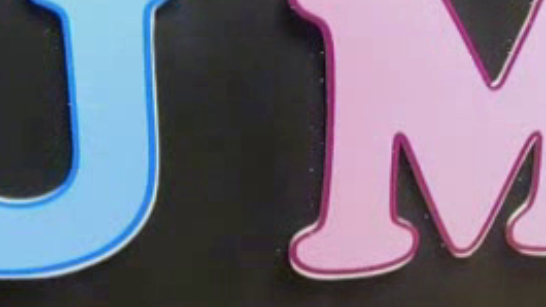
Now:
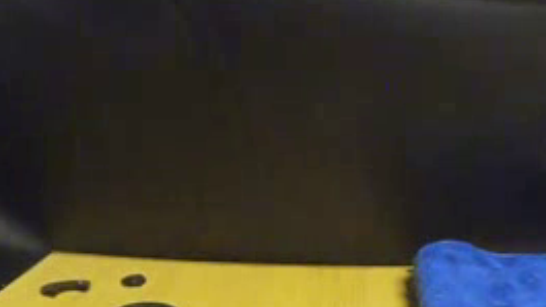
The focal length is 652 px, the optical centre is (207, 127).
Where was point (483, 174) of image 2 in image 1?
out of view
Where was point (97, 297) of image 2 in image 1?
out of view
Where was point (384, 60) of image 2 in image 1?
out of view
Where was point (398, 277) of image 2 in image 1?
out of view
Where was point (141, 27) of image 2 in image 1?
out of view
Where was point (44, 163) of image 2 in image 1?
out of view
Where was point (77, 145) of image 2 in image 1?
out of view
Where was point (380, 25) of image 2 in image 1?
out of view
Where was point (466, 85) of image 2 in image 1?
out of view
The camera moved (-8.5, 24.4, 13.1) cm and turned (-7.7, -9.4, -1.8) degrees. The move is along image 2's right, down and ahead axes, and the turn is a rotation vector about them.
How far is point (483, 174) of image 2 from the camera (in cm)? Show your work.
Match in image 1: out of view, so can't triangulate
Depth by eye ≈ 51.1 cm
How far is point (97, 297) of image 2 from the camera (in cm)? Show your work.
Match in image 1: out of view, so can't triangulate
Depth by eye ≈ 55.2 cm
